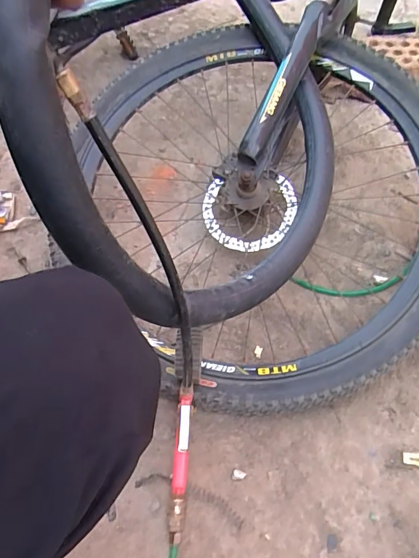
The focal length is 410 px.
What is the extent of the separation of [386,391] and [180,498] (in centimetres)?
31.3

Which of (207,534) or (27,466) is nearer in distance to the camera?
(27,466)

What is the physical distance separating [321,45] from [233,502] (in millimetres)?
708

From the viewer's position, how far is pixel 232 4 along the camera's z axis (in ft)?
3.856

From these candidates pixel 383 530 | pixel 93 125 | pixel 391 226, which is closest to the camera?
pixel 93 125

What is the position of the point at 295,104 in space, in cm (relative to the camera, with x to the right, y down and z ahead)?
(14.3, -28.9, 68.5)

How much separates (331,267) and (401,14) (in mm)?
991

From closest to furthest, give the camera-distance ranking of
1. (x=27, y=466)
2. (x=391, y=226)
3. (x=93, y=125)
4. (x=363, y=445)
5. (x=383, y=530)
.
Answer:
(x=27, y=466), (x=93, y=125), (x=383, y=530), (x=363, y=445), (x=391, y=226)

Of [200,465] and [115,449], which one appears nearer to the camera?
[115,449]

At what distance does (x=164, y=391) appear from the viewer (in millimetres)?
554

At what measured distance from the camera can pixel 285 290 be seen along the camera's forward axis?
26.54 inches

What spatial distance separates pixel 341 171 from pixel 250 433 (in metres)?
0.545

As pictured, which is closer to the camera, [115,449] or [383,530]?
[115,449]

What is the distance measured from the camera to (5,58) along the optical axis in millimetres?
246

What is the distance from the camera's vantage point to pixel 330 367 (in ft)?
1.804

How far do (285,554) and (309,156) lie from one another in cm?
52.7

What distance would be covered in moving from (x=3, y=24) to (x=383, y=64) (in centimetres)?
64.4

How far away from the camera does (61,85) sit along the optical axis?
0.293 m

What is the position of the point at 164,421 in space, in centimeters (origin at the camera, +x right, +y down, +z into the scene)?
(-6.3, 19.7, 57.1)

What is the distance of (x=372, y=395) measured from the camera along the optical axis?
57.5 centimetres

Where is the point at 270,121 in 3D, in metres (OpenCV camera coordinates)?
(0.089, -0.233, 0.609)

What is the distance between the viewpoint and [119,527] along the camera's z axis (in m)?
0.505

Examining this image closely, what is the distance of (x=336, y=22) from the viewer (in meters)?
0.672
